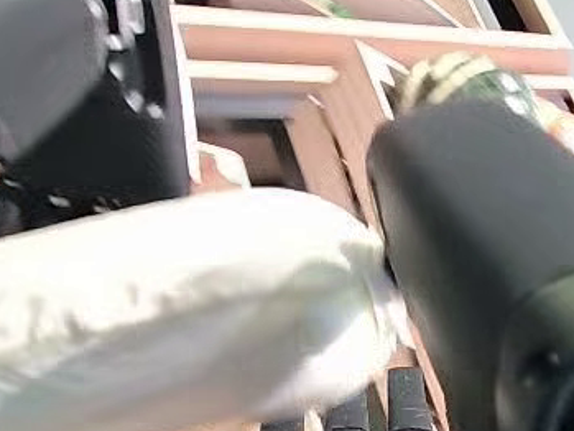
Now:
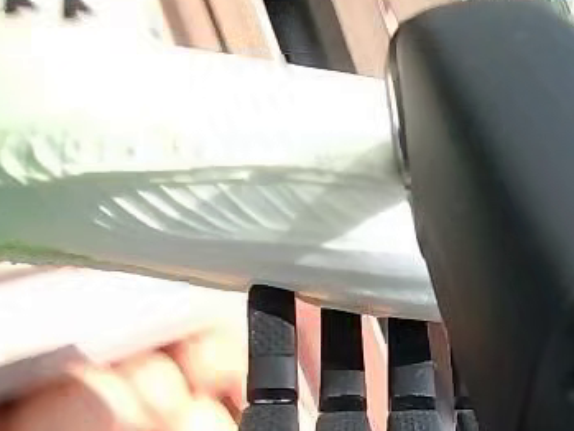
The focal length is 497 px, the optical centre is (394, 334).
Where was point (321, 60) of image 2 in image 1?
hidden
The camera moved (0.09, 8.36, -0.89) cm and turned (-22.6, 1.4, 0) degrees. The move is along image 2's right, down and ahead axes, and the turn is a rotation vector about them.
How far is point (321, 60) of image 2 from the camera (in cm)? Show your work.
In image 1: hidden, so can't triangulate
Depth by eye: about 47.7 cm
